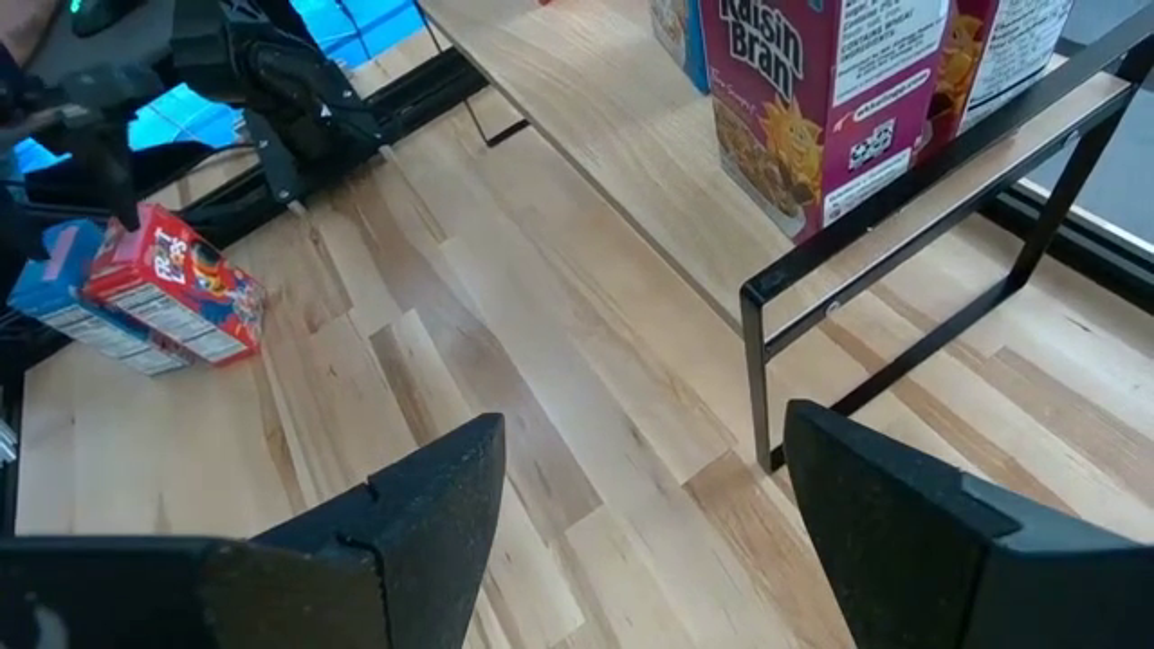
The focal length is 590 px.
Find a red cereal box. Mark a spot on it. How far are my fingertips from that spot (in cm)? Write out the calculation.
Where the fingertips would meet: at (645, 424), depth ≈ 10.9 cm
Red cereal box: at (166, 278), depth ≈ 42.9 cm
Forward = object depth - fingertip depth = 42.9 - 10.9 = 32.0 cm
Right of the fingertips ≈ -32.5 cm
Down from the fingertips ≈ -5.3 cm
Distance = √(forward² + right² + down²) = √(32.0² + (-32.5)² + (-5.3)²) = 45.9 cm
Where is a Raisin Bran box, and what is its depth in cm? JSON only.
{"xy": [823, 63], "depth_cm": 16.0}
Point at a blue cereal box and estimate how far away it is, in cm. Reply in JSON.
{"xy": [45, 298], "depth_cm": 41.0}
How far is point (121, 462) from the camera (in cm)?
47.4
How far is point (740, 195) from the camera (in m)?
0.26
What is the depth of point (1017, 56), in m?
0.20
